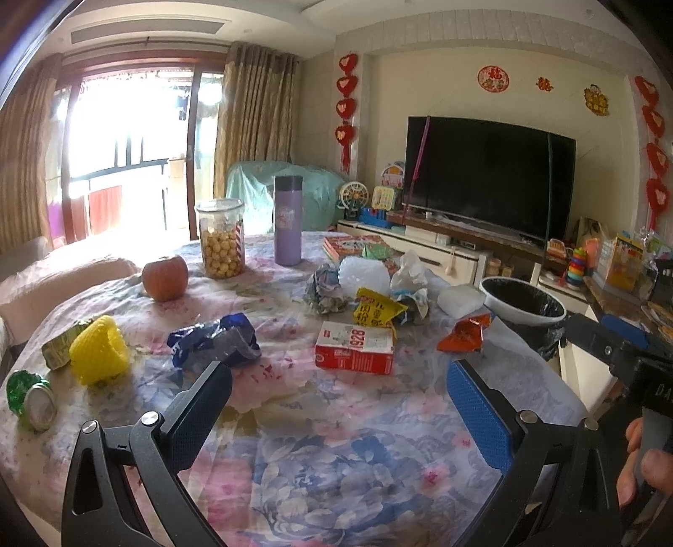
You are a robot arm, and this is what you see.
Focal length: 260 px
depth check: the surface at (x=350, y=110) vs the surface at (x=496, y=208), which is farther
The surface at (x=350, y=110).
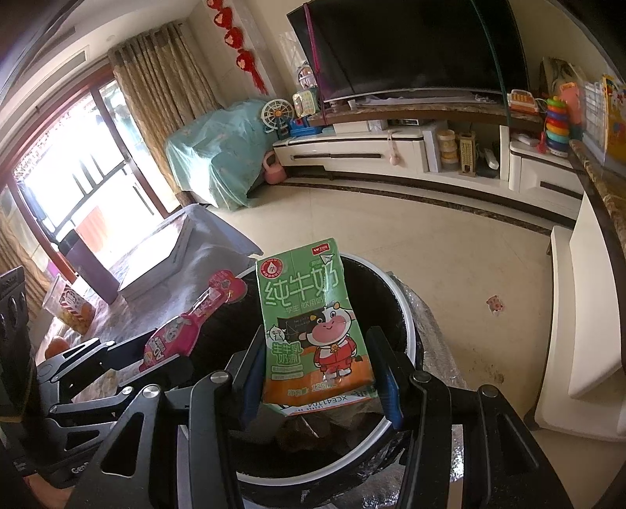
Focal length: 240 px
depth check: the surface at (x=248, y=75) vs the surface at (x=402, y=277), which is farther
The surface at (x=248, y=75).
